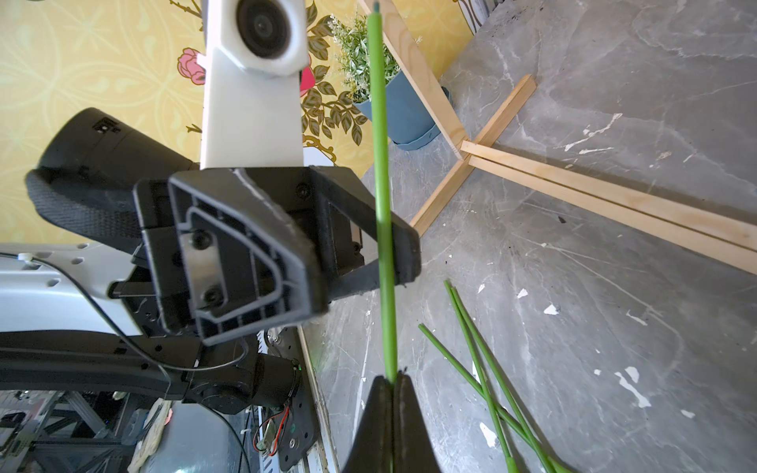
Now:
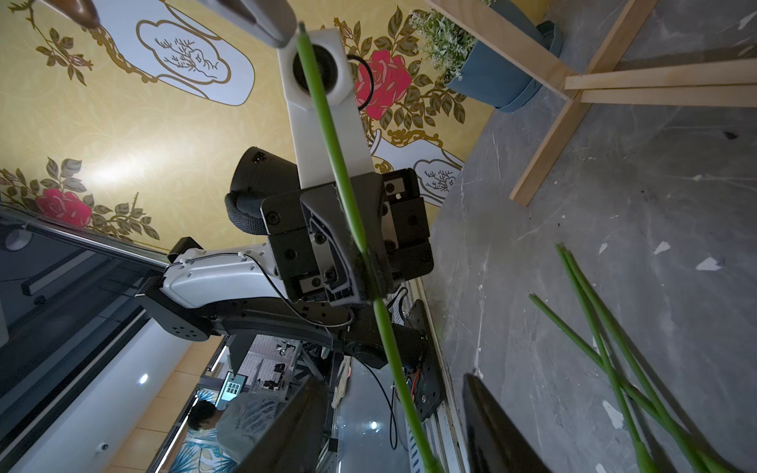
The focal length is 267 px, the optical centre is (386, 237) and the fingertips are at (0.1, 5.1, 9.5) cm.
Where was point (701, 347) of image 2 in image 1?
[547, 372]
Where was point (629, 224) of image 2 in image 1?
[500, 271]
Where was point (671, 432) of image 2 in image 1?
[531, 444]
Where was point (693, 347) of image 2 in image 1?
[542, 373]
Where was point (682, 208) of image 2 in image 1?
[535, 265]
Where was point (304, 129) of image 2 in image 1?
[229, 92]
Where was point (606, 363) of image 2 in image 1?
[484, 388]
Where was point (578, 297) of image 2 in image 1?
[462, 329]
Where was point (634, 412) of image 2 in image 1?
[504, 430]
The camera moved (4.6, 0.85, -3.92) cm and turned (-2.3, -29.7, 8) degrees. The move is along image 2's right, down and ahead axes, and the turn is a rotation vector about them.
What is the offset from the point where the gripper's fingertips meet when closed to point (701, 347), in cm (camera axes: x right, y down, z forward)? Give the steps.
Same point in image 1: (547, 372)
Lens distortion: small
Corrected for the turn = (547, 372) rotated by (2.3, 29.7, -8) degrees = (892, 402)
Disparity in x = 892 - 701 = 191 px
Pixels from centre = 892 - 386 = 506 px
Depth = (focal length · move right - pixels from centre · move ahead) / disparity = (267 · 4.6 - 506 · (-3.92)) / 191 = (1228.2 - (-1983.52)) / 191 = 3211.72 / 191 = 16.8 cm
Right of the camera ≈ 20.0 cm
Down from the camera ≈ 6.5 cm
From the fingertips = (right, down, depth) - fingertips = (20.0, 6.5, 16.8) - (0.1, 5.1, 9.5) = (19.9, 1.4, 7.3) cm
Would closing now pinch that exact spot? no
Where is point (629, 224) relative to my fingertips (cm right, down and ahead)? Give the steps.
Same point in image 1: (500, 271)
Lens distortion: small
Corrected for the turn = (500, 271) rotated by (2.3, 29.7, -8) degrees = (742, 237)
Disparity in x = 742 - 629 = 113 px
Pixels from centre = 742 - 386 = 356 px
Depth = (focal length · move right - pixels from centre · move ahead) / disparity = (267 · 4.6 - 356 · (-3.92)) / 113 = (1228.2 - (-1395.52)) / 113 = 2623.72 / 113 = 23.2 cm
Right of the camera = (x - centre x) · depth / focal length = (629 - 386) · 23.2 / 267 = 21.1 cm
Down from the camera = (y - centre y) · depth / focal length = (224 - 237) · 23.2 / 267 = -1.1 cm
From the fingertips = (right, down, depth) - fingertips = (21.1, -1.1, 23.2) - (0.1, 5.1, 9.5) = (21.0, -6.2, 13.7) cm
Would closing now pinch that exact spot? no
